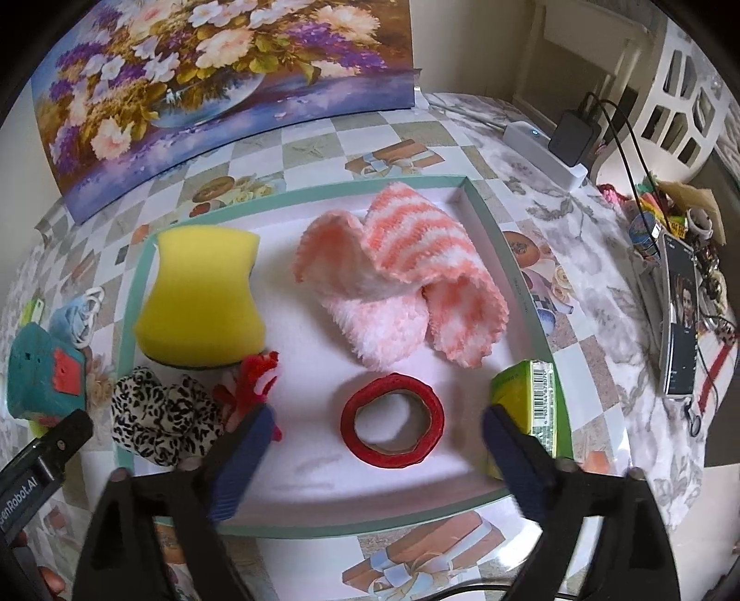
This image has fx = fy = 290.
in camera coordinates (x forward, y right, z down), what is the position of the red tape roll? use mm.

(154, 12, 32)

